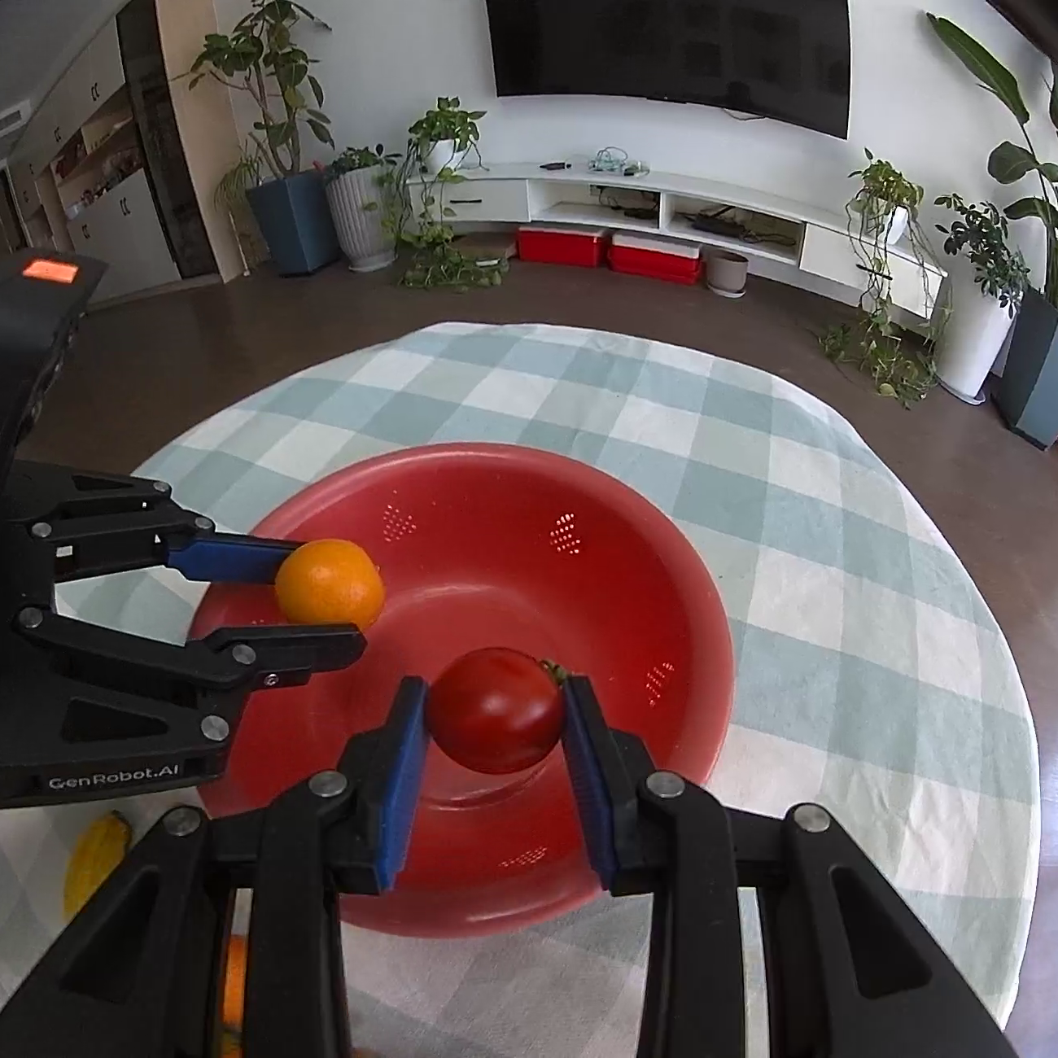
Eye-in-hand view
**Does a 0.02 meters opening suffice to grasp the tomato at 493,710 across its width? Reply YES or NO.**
NO

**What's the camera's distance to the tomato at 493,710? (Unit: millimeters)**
about 104 millimeters

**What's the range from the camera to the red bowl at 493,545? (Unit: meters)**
about 0.234 meters

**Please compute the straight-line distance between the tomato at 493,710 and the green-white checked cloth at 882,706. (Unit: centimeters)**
about 20.3 centimeters

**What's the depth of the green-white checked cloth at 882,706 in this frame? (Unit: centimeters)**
about 17.8 centimeters

